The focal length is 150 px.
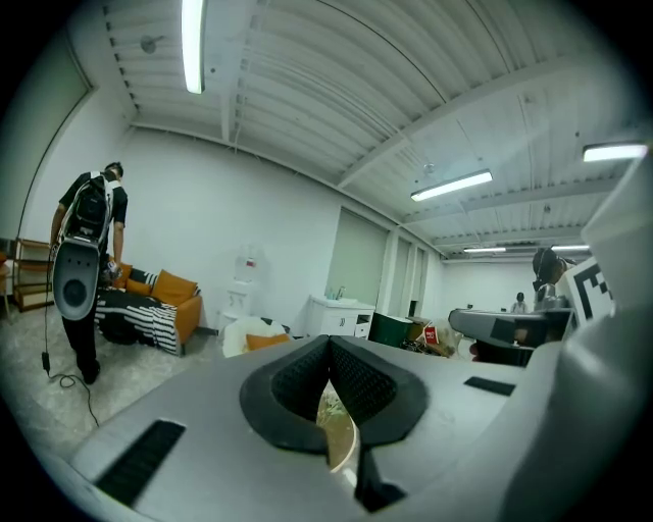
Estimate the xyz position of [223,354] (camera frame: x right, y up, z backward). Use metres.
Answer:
(-0.883, -0.808, -1.039)

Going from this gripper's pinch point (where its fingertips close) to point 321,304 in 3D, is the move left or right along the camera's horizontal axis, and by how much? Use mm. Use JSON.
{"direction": "left", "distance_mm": 95}

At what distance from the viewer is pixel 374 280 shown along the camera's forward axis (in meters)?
3.274

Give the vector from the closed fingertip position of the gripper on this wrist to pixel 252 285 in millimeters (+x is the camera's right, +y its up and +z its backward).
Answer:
(-938, -275, -1662)

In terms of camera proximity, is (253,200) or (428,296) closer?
(253,200)

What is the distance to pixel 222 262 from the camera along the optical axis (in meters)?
1.807

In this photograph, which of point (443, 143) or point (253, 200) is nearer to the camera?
point (443, 143)

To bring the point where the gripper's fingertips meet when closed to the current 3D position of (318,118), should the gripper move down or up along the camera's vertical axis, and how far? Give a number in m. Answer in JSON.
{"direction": "up", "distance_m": 1.737}

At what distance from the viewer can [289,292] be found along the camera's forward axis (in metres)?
2.253

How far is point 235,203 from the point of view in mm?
1895

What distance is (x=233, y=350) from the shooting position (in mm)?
1130

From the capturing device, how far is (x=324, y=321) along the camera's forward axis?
200.1 cm

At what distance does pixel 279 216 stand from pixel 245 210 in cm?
49.4

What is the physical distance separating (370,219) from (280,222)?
1953 millimetres

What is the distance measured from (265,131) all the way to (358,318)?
3.166 meters

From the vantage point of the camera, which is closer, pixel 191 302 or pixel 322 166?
pixel 191 302

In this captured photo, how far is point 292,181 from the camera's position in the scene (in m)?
2.325

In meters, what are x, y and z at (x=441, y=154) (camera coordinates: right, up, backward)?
(1.460, 1.359, -1.495)

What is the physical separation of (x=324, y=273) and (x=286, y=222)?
3.408 feet

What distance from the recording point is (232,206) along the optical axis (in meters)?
1.873

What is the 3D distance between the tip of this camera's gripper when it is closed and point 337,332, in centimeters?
223.0

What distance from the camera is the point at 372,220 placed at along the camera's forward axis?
10.643ft

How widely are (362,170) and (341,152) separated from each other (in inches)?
16.41

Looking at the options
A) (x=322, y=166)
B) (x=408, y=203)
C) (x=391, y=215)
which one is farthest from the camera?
(x=391, y=215)

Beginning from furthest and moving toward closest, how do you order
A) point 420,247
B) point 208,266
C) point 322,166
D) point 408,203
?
1. point 420,247
2. point 408,203
3. point 322,166
4. point 208,266

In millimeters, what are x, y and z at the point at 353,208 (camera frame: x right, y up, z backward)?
(504, 1014, -2960)

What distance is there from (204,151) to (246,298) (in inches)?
87.41
